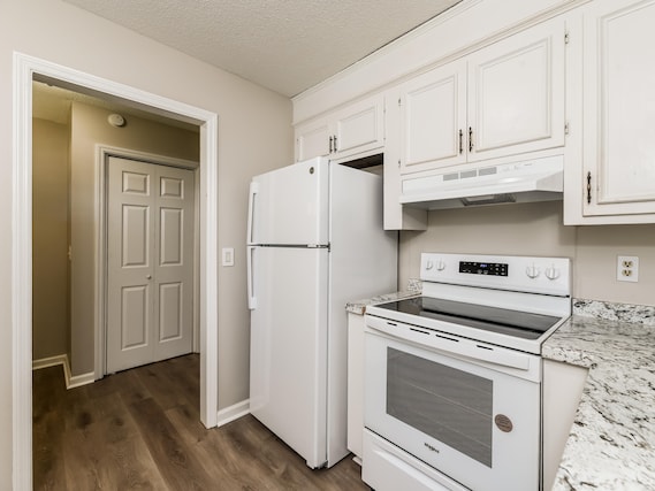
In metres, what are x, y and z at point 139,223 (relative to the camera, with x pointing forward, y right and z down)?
(3.13, -1.87, -0.22)

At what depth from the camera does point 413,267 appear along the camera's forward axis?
2.10 m

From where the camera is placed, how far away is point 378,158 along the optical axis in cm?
214

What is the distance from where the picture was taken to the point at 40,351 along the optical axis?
3.18m

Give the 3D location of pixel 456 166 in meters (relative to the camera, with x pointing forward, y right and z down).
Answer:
(1.61, 0.68, -0.42)

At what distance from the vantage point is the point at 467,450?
1.21 m

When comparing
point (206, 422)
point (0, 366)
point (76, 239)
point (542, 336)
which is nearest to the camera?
point (542, 336)

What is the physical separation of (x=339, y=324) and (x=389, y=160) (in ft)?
3.43

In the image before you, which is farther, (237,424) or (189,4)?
(237,424)

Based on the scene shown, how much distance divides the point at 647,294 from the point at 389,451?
1.33 meters

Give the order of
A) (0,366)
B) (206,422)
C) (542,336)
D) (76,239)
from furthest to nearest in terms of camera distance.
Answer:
(76,239) > (206,422) > (0,366) > (542,336)

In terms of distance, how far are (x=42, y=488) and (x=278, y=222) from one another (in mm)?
1813

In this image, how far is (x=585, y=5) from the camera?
1.23 meters

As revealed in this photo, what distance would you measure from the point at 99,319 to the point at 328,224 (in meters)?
2.49

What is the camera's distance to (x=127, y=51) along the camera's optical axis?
1.83 metres

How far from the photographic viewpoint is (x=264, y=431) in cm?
211

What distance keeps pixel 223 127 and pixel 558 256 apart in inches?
87.4

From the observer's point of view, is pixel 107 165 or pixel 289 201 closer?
pixel 289 201

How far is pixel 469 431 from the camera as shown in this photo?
3.95ft

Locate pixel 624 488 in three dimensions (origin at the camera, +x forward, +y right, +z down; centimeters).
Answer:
(40, 39, 32)

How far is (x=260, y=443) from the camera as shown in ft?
6.47

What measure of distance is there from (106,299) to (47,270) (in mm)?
863

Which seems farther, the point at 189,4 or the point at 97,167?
the point at 97,167
